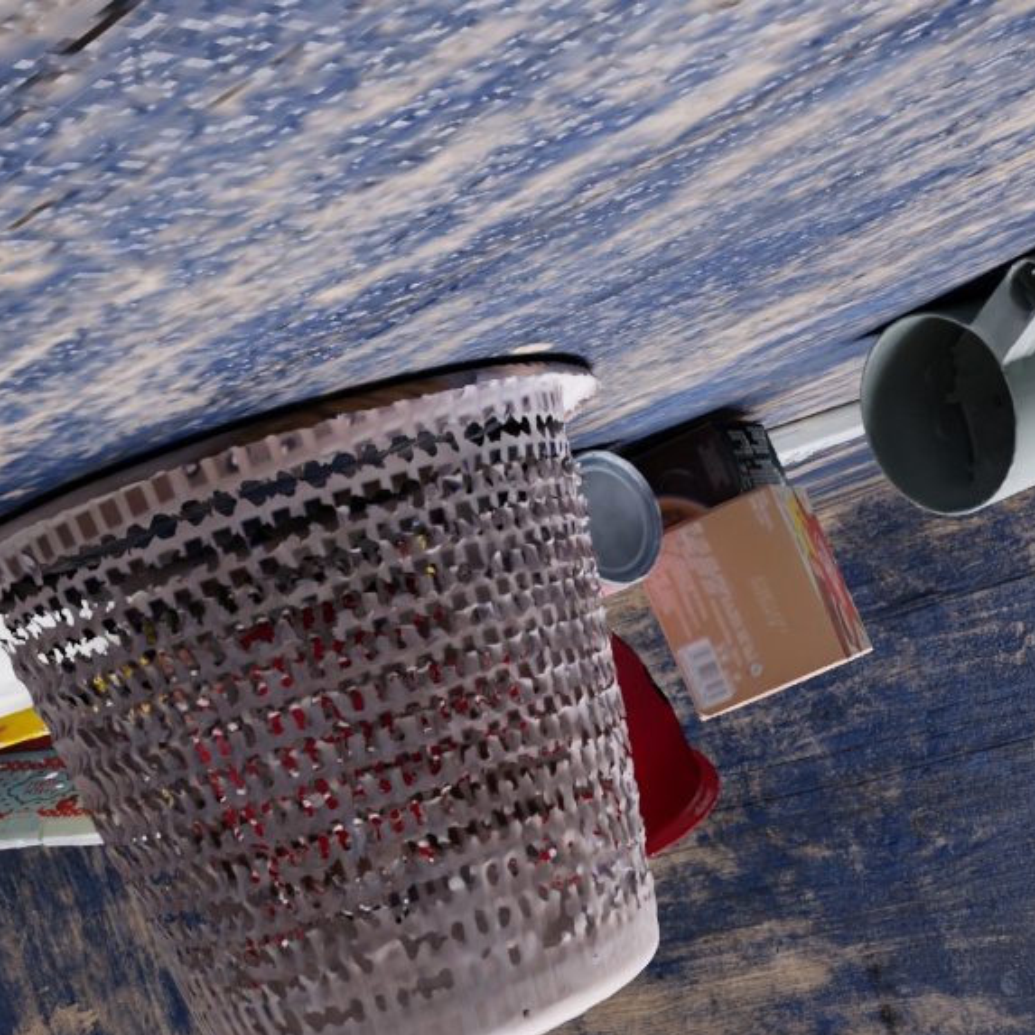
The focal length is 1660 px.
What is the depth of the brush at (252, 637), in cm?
83.6
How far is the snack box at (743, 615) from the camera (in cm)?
82.4
